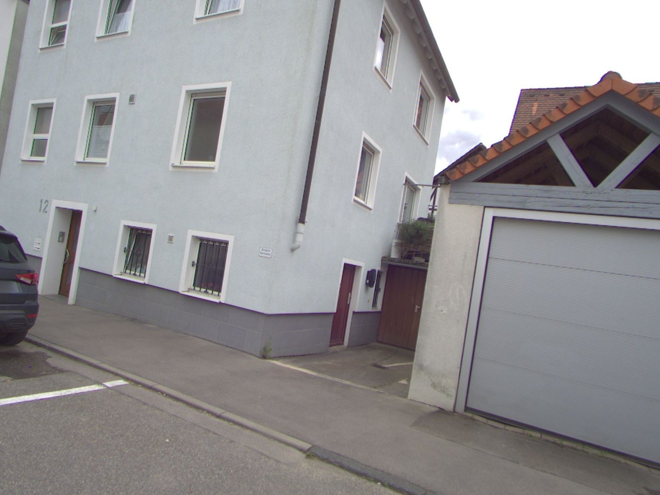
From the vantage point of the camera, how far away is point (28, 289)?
4.91 metres

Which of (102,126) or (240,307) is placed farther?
(102,126)

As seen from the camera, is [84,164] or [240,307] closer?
[240,307]

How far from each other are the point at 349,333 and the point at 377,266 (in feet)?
5.88

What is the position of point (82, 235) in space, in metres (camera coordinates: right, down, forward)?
(-5.37, -0.25, 8.84)

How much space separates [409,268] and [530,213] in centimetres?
596

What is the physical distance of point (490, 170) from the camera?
550 cm

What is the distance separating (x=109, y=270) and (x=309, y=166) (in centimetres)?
471

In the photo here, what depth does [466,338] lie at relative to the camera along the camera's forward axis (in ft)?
17.7

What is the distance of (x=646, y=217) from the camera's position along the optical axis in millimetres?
4762

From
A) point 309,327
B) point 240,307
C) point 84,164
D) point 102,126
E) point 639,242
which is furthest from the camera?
point 102,126

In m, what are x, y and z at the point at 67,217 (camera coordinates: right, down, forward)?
(-6.21, -0.68, 9.65)

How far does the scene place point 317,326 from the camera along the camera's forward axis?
817 cm

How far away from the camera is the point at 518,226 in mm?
5420

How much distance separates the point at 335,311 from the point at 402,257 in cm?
324

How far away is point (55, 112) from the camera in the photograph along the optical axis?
975cm

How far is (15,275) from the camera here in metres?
4.73

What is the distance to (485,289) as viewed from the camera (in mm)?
5327

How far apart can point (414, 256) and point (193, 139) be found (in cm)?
603

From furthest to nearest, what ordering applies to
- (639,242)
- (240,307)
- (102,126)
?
(102,126), (240,307), (639,242)

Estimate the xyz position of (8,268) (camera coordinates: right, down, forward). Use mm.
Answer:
(-3718, 230, 4658)

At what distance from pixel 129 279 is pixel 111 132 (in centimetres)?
313

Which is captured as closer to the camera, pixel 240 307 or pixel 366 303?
pixel 240 307
